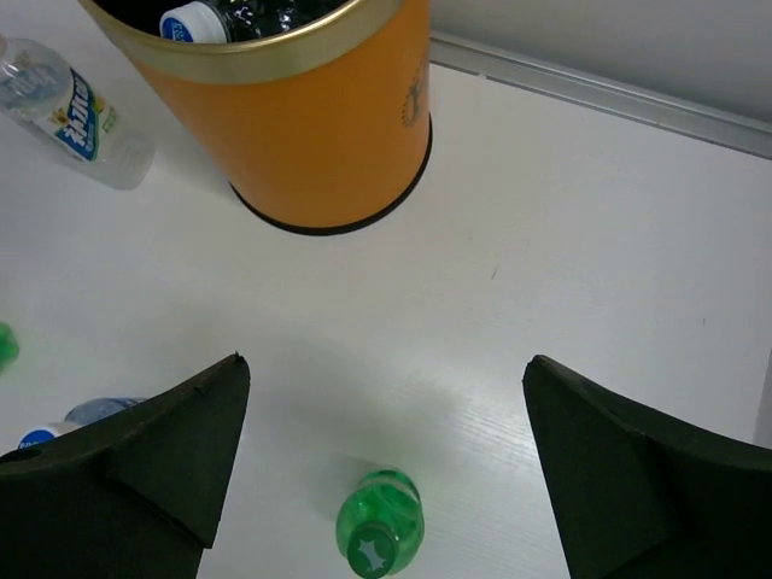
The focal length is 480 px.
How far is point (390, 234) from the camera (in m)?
0.491
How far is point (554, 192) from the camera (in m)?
0.493
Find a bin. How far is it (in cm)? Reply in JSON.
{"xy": [326, 133], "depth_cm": 32.8}
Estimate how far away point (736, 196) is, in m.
0.482
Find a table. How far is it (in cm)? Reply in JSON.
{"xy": [579, 240], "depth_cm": 47.9}
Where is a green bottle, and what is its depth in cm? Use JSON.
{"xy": [380, 518], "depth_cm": 30.7}
